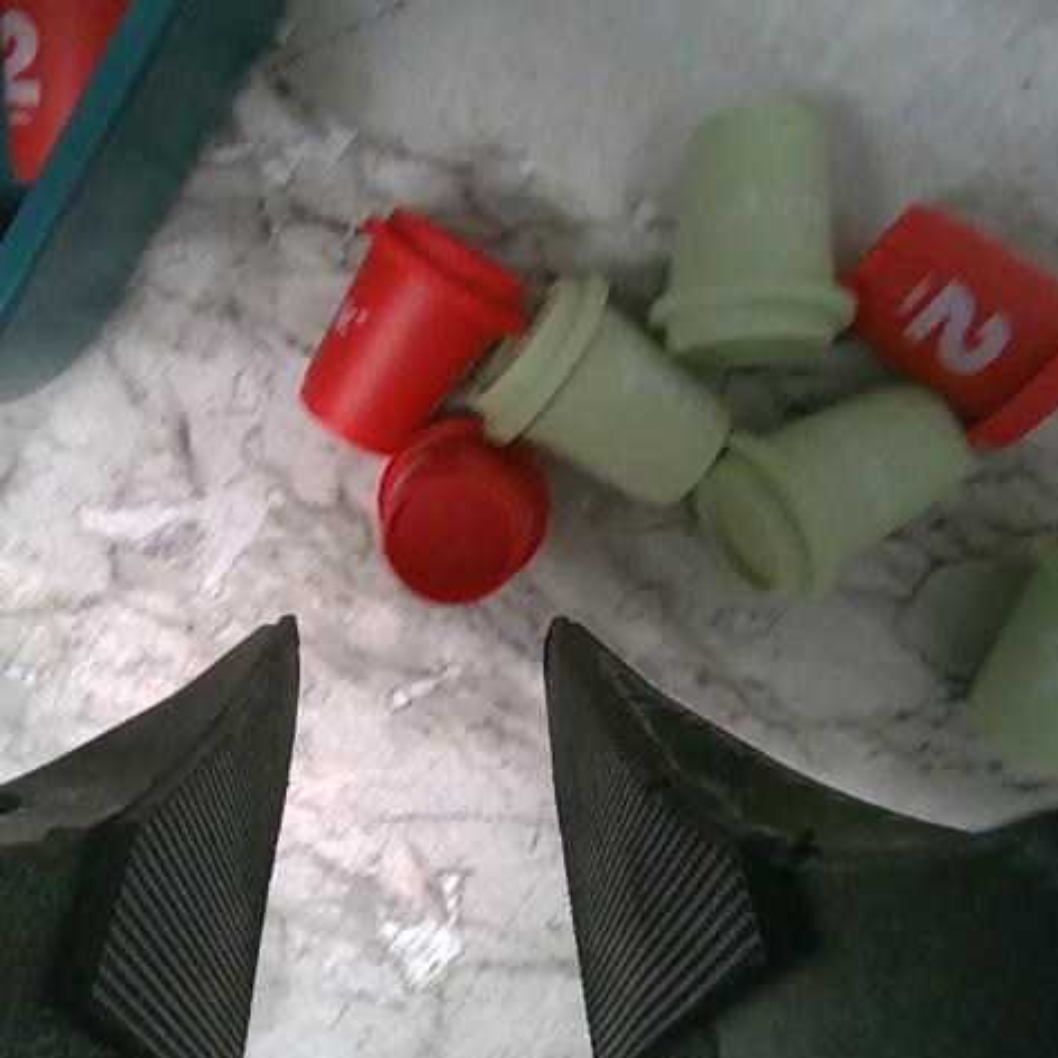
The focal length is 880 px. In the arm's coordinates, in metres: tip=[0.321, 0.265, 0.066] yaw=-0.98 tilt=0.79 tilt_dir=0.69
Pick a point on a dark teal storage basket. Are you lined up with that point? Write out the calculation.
Dark teal storage basket: pixel (173, 68)
Going straight down, the gripper lands at: (433, 600)
Offset right in the image ~ -0.034 m
Offset up in the image ~ 0.094 m
Image right, in the arm's axes = (cos(yaw), sin(yaw)) = (cos(-0.98), sin(-0.98)) = (0.557, -0.830)
Image up, in the arm's axes = (-sin(yaw), cos(yaw)) = (0.830, 0.557)
Move = offset right * image right + offset up * image up = -0.034 * (0.557, -0.830) + 0.094 * (0.830, 0.557) = (0.059, 0.081) m
New position = tip + move = (0.321, 0.265) + (0.059, 0.081) = (0.380, 0.346) m
Length of the move = sqrt(0.059**2 + 0.081**2) = 0.100 m
Lined up (within 0.02 m)? 0.100 >= 0.02, so no
